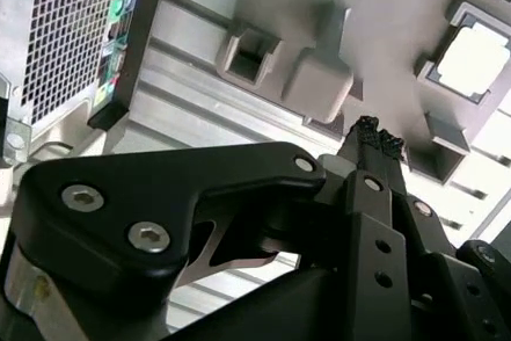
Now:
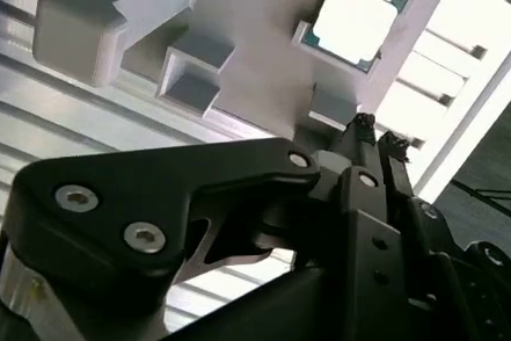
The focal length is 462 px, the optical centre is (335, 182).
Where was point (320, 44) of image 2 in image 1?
[441, 80]
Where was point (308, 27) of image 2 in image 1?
[433, 66]
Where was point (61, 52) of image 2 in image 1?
[309, 97]
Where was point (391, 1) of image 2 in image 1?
[505, 46]
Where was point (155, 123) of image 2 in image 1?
hidden
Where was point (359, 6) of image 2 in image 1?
[480, 49]
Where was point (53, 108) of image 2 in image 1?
[192, 132]
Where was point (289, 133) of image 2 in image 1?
hidden
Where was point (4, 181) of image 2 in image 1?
hidden
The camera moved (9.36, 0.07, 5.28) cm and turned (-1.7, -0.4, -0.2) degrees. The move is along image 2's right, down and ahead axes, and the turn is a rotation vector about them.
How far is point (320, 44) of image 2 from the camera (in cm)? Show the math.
Match in image 1: (441, 80)
Lens distortion: small
With the camera's turn undone = (441, 80) rotated by (1.7, 0.4, 0.2) degrees = (446, 66)
Parallax in x = 446 - 320 = 126 px
Pixels from centre = 446 - 335 = 111 px
Depth = (focal length * move right - pixels from centre * move ahead) / parallax = (462 * 9.36 - 111 * 5.28) / 126 = (4324.32 - 586.08) / 126 = 3738.24 / 126 = 29.7 cm
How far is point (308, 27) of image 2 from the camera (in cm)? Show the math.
Match in image 1: (433, 66)
Lens distortion: small
With the camera's turn undone = (433, 66) rotated by (1.7, 0.4, 0.2) degrees = (438, 51)
Parallax in x = 438 - 308 = 130 px
Pixels from centre = 438 - 335 = 103 px
Depth = (focal length * move right - pixels from centre * move ahead) / parallax = (462 * 9.36 - 103 * 5.28) / 130 = (4324.32 - 543.84) / 130 = 3780.48 / 130 = 29.1 cm
